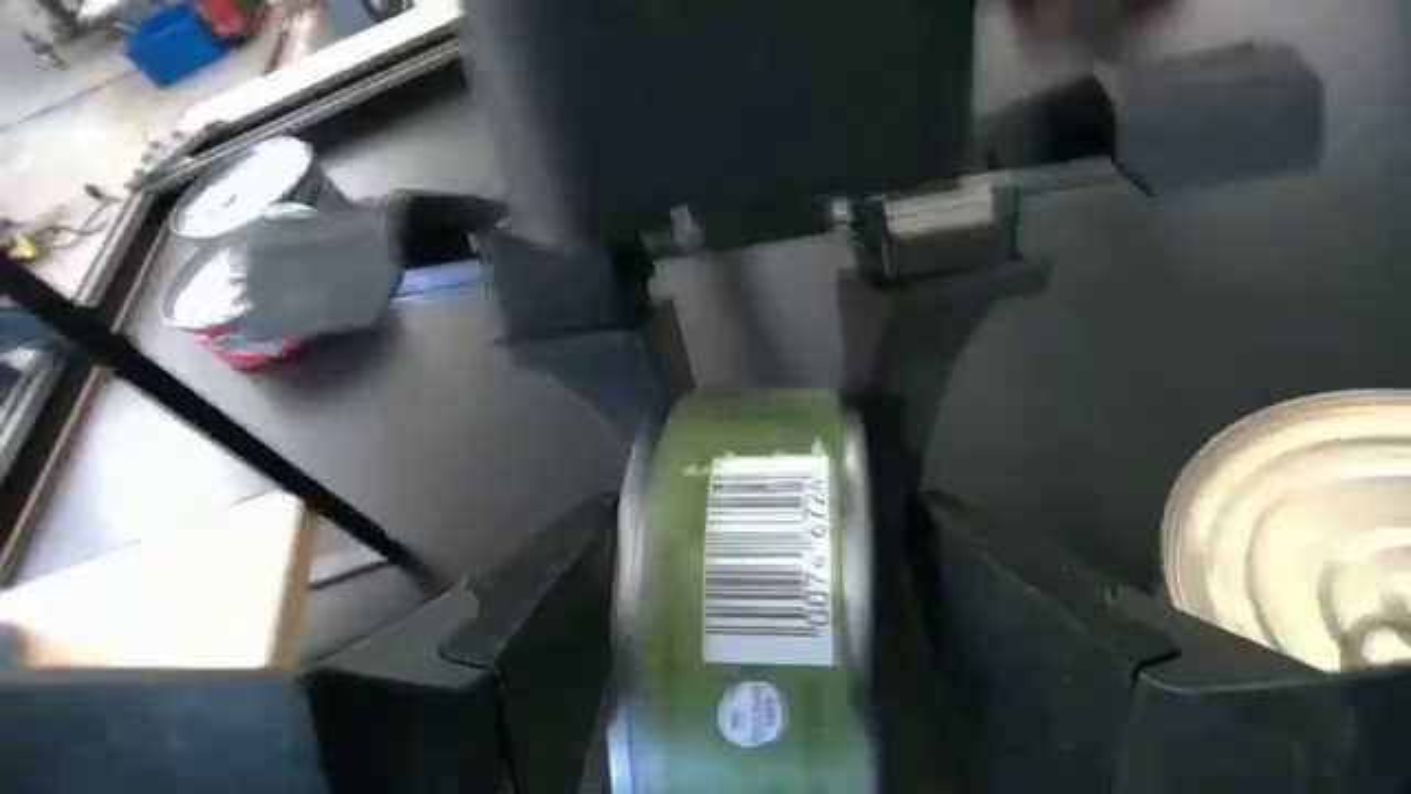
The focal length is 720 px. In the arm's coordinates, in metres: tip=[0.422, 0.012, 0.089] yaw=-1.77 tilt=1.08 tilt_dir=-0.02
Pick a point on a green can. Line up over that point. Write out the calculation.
Green can: at (750, 576)
Spot straight below the gripper: (776, 529)
Error right in the image ≈ -0.001 m
Error up in the image ≈ -0.012 m
Image right, in the arm's axes = (cos(yaw), sin(yaw)) = (cos(-1.77), sin(-1.77)) = (-0.198, -0.980)
Image up, in the arm's axes = (-sin(yaw), cos(yaw)) = (0.980, -0.198)
Move = error right × image right + error up × image up = -0.001 × (-0.198, -0.980) + (-0.012) × (0.980, -0.198) = (-0.012, 0.003) m
Target = tip + move = (0.422, 0.012) + (-0.012, 0.003) = (0.410, 0.015) m
Distance to move = √((-0.012)² + 0.003²) = 0.012 m
Lined up already (within 0.02 m)? 0.012 < 0.02, so yes
